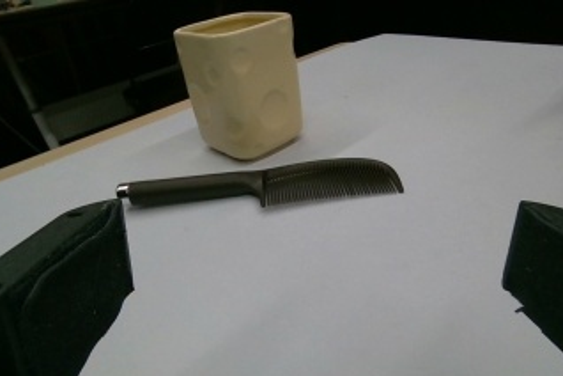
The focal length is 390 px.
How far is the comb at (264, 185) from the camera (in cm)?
30.4
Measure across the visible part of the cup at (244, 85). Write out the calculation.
Physical size: about 9.6 cm
Edge pixels: (191, 99), (296, 73)
Apparent size = sqrt((296 - 191)^2 + (99 - 73)^2) = 108 px
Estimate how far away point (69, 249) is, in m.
0.07
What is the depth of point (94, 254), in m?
0.08
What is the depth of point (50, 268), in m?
0.07
